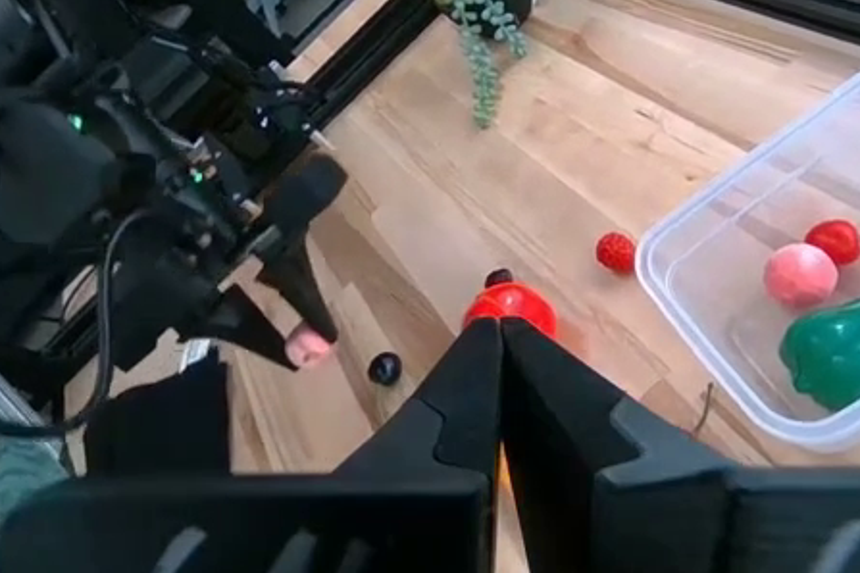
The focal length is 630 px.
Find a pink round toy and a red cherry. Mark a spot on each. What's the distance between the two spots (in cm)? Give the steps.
Pink round toy: pixel (803, 274), depth ≈ 31.2 cm
Red cherry: pixel (832, 235), depth ≈ 32.4 cm
Gap in the image plane ≈ 2.9 cm
Depth gap = 32.4 - 31.2 = 1.2 cm
Total distance = √(gap in the image plane² + depth gap²) = √(2.9² + 1.2²) = 3.1 cm
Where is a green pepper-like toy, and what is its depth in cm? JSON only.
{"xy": [853, 343], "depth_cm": 27.3}
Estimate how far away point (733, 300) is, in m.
0.357
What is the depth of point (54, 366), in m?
0.716
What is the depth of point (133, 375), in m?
0.658
